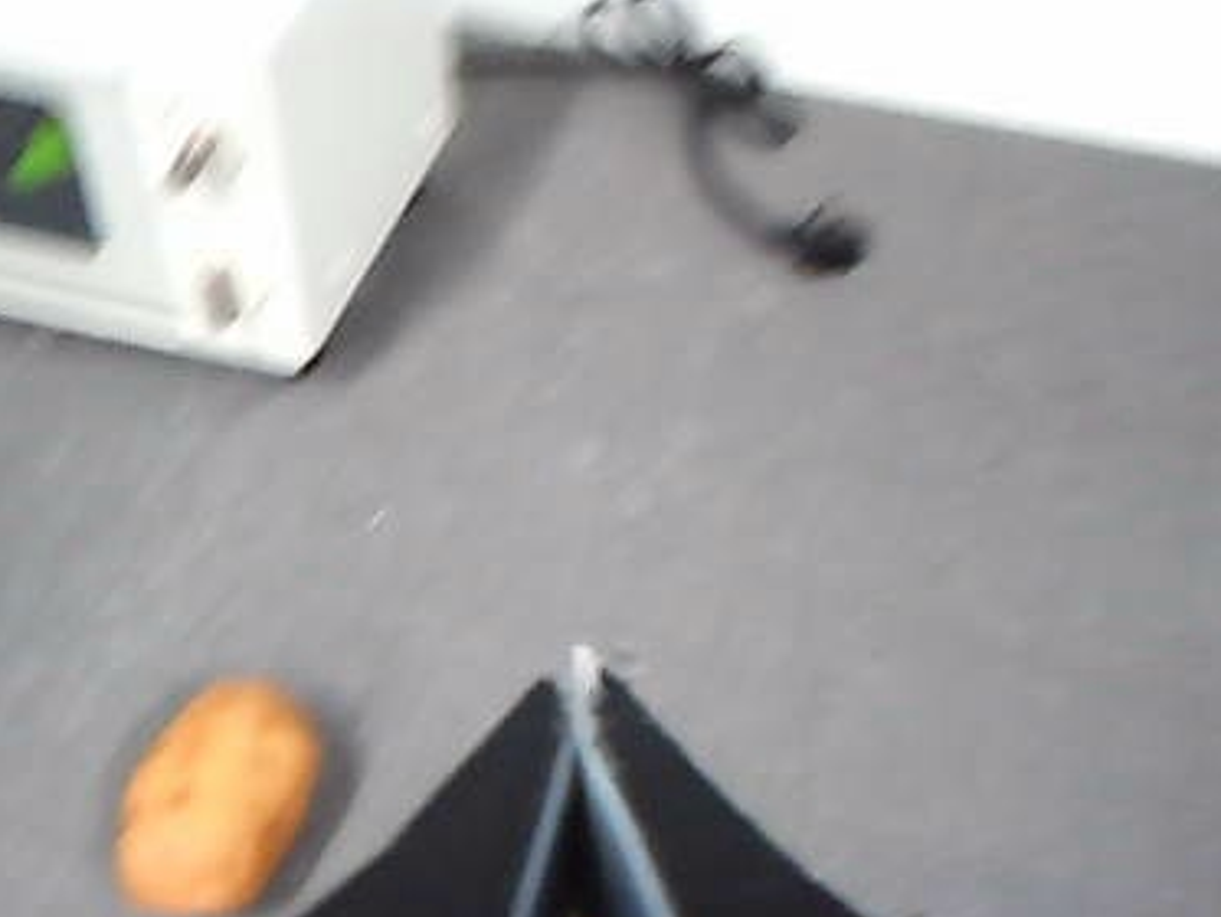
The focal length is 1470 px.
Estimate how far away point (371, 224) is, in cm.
74.6
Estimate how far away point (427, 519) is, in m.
0.68
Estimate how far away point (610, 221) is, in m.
0.83
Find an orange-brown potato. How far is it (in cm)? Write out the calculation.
Pixel: (217, 794)
Edge pixels: (151, 909), (281, 693)
Apparent size = √((281 − 151)² + (909 − 693)²) = 252 px
Real size ≈ 8.8 cm
Depth = focal length × real size ÷ apparent size = 1470 × 8.8 ÷ 252 = 51.3 cm
